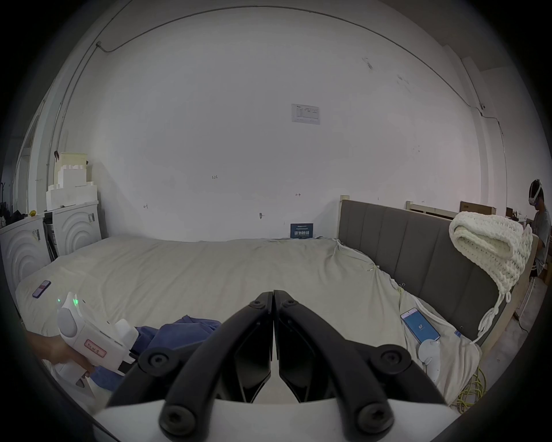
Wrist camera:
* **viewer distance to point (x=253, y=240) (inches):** 44.3
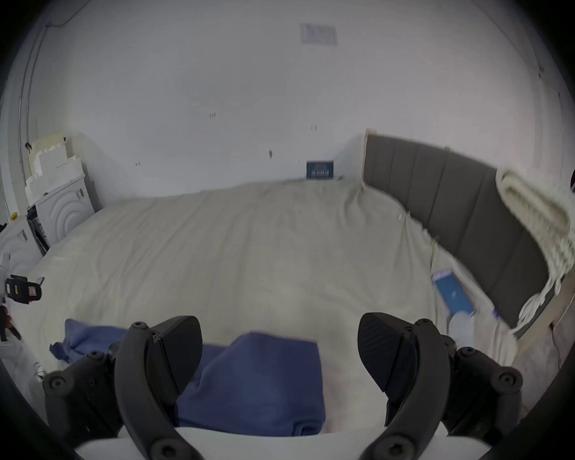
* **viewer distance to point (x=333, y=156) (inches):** 43.2
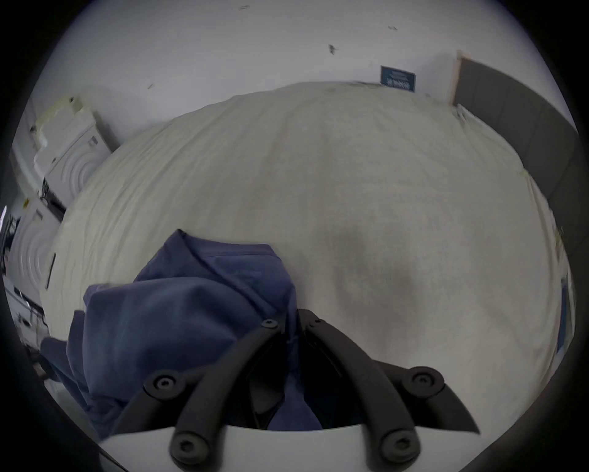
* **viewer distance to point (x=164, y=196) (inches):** 8.2
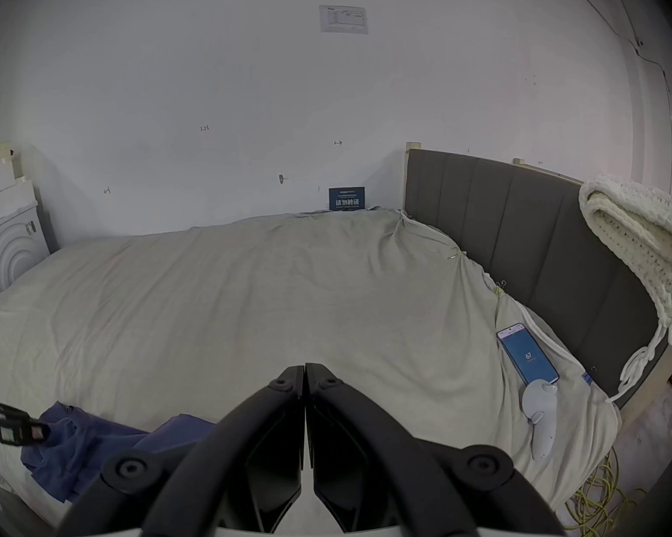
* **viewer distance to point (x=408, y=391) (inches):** 13.4
